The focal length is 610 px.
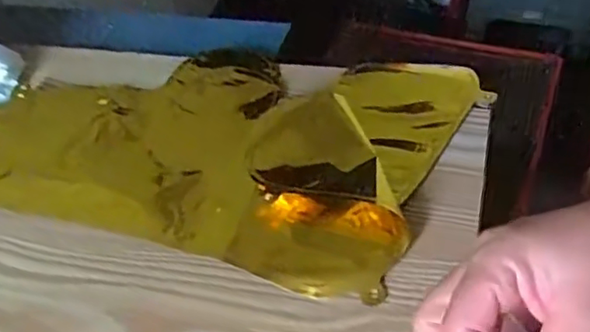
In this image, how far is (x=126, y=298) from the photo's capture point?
40.0cm

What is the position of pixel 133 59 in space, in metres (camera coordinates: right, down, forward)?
(-0.157, -0.104, 0.608)

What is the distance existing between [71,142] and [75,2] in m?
0.153

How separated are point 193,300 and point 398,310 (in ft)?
0.424

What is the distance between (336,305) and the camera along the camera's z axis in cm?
37.1

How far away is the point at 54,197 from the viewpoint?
19.08 inches

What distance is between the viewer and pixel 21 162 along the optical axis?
510 mm

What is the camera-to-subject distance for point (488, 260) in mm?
254

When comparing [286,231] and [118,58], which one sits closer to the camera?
[286,231]

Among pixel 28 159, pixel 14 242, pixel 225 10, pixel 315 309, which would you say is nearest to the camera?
pixel 315 309

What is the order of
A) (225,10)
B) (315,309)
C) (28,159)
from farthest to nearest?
(225,10), (28,159), (315,309)

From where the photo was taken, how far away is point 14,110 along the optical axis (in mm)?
548

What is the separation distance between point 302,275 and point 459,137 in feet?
0.549

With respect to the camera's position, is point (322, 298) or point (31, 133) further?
point (31, 133)

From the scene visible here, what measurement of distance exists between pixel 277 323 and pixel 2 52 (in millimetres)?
404

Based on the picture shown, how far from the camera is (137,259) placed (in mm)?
420

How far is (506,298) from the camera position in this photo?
24.8 cm

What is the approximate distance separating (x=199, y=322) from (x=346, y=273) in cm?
9.5

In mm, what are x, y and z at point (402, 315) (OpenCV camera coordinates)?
(64, 89, 359)

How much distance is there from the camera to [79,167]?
501mm

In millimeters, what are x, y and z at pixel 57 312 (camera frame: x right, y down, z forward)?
(-151, 93, 401)

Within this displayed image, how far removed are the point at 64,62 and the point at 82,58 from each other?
0.70 inches
